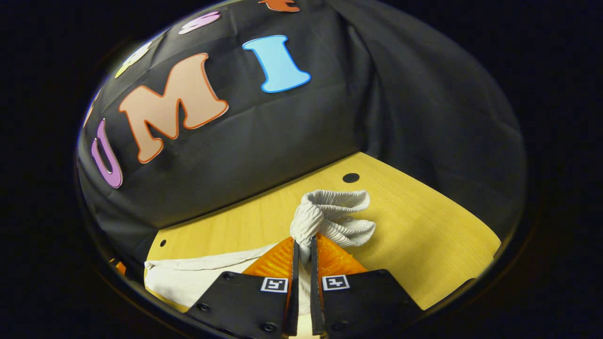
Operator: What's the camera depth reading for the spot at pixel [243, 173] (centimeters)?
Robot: 42.9
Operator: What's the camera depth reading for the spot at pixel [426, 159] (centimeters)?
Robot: 43.1
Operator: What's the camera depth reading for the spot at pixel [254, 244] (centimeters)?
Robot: 27.0
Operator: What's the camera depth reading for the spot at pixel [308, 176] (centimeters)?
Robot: 48.9
